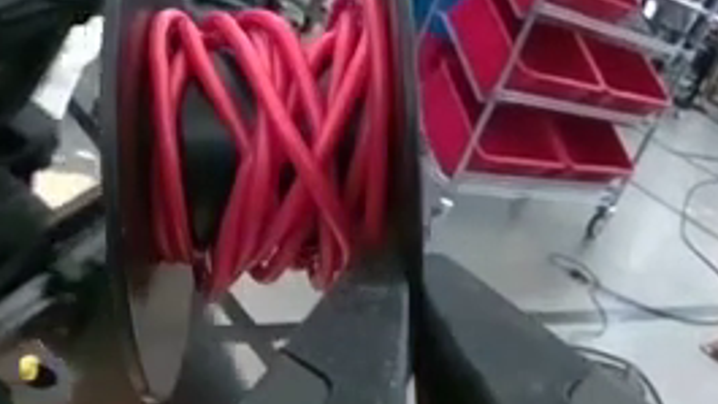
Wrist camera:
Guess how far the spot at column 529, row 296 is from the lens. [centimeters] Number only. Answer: 306.9
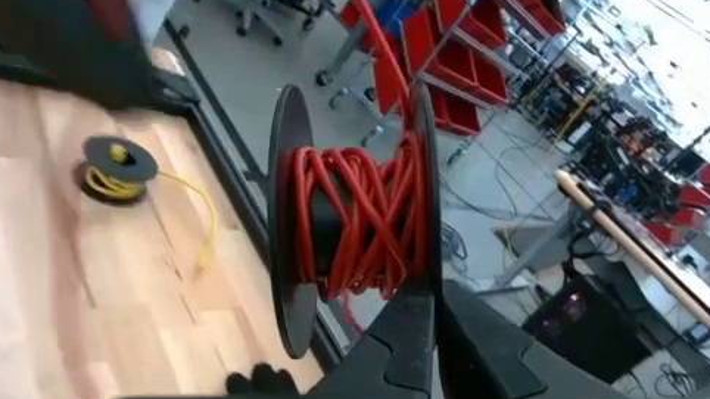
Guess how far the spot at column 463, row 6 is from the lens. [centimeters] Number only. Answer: 277.8
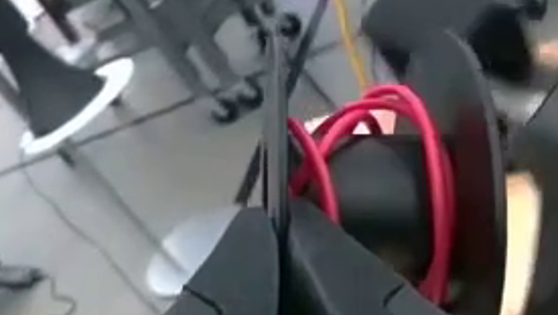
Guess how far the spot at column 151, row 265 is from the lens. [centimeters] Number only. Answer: 220.5
